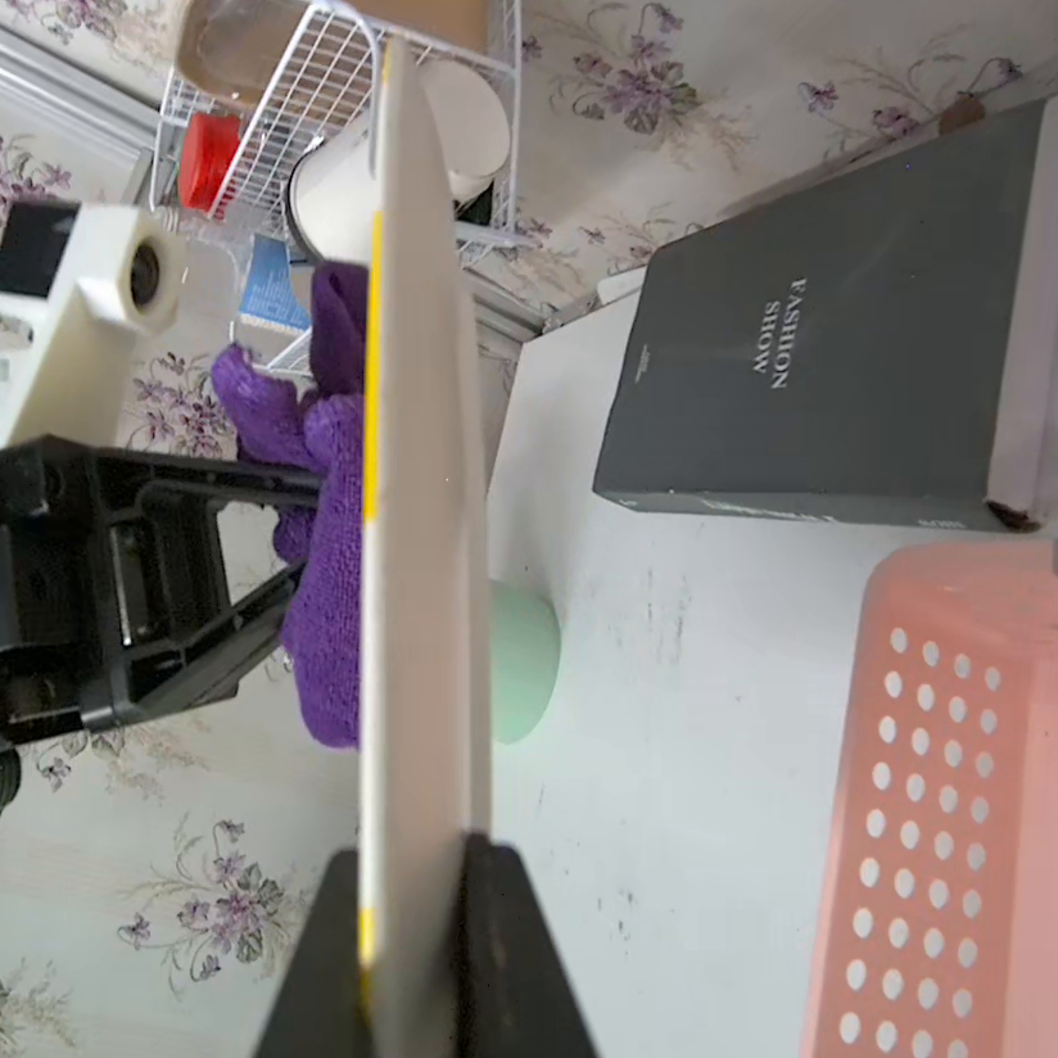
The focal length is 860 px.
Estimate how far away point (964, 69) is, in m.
0.48
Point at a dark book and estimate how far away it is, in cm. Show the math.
Pixel: (846, 328)
Opposite edges: (823, 520), (843, 174)
Size in pixels = √((843 - 823)² + (520 - 174)²) = 347 px
Physical size ≈ 17.8 cm
Depth = focal length · physical size / size in pixels = 860 · 17.8 / 347 = 44.1 cm
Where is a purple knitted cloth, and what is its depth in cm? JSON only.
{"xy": [298, 429], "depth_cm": 22.9}
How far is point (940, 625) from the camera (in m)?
0.32
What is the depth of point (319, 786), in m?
0.78
